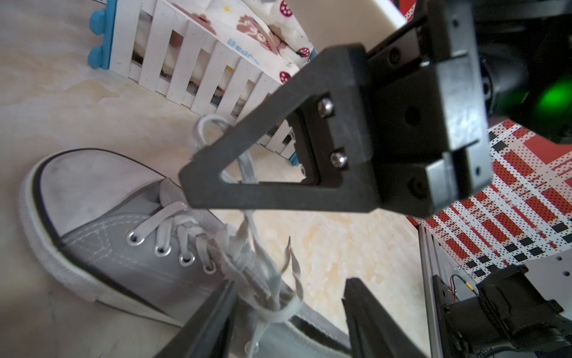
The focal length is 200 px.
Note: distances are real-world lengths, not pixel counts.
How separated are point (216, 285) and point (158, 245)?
0.044 meters

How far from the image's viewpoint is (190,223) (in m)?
0.141

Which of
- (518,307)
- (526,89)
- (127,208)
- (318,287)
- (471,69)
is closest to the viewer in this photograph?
(471,69)

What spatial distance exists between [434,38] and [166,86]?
0.299 m

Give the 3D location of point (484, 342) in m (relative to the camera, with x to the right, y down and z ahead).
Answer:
(0.301, 0.239, 0.309)

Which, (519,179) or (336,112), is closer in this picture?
(336,112)

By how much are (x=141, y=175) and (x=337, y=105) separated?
0.483 ft

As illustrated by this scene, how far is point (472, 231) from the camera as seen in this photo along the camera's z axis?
1.848ft

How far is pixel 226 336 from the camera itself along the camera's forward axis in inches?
3.31

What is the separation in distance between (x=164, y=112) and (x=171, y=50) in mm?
69

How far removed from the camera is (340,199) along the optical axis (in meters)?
0.085

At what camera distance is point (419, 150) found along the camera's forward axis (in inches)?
2.90

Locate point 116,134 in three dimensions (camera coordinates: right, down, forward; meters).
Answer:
(-0.172, -0.039, 0.199)

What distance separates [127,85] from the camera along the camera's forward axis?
0.247 meters

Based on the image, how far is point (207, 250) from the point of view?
0.134m

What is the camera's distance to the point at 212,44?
0.792ft

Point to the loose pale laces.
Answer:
[248,257]

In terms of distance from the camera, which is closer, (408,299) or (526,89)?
(526,89)
